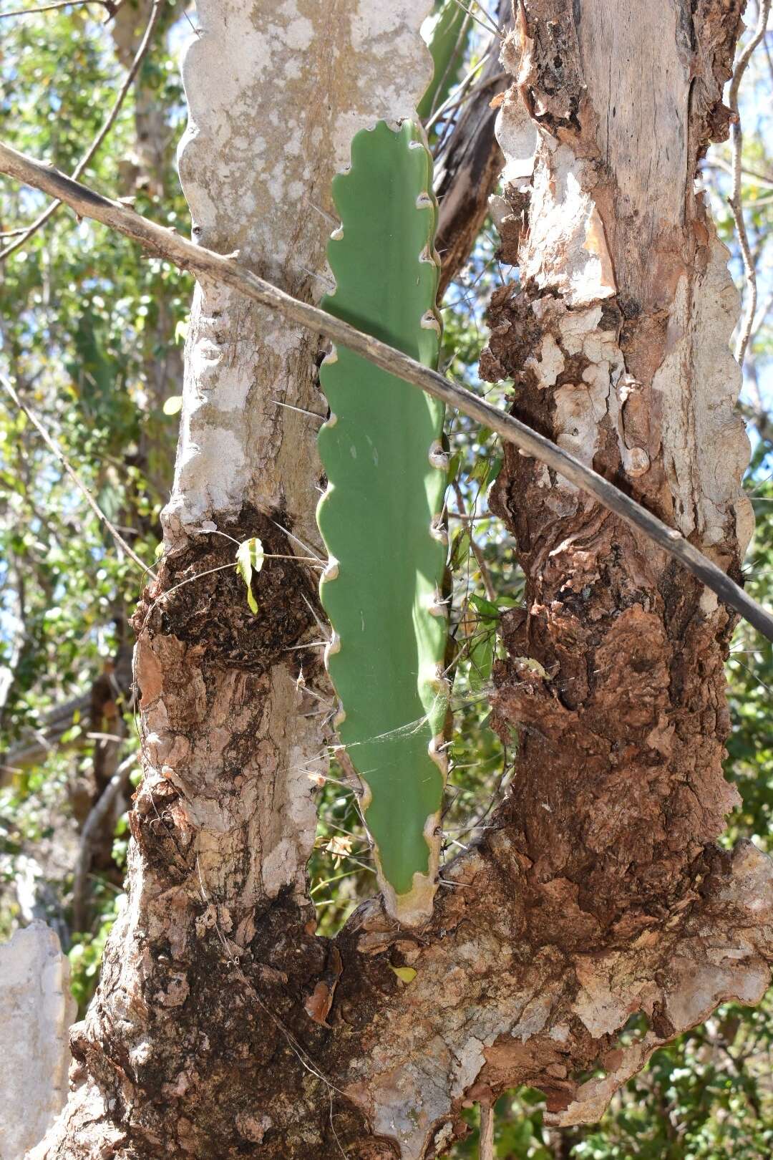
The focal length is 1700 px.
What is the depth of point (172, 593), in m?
1.085
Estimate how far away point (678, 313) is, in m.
1.018
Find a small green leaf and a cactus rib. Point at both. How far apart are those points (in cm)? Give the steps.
Small green leaf: pixel (249, 565), depth: about 103.4 cm
Cactus rib: pixel (387, 510), depth: about 103.7 cm
Gap across the image: about 9.1 cm
Depth gap = 103.7 - 103.4 = 0.3 cm
Total distance = sqrt(gap across the image^2 + depth gap^2) = sqrt(9.1^2 + 0.3^2) = 9.1 cm
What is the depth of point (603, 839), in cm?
99.6
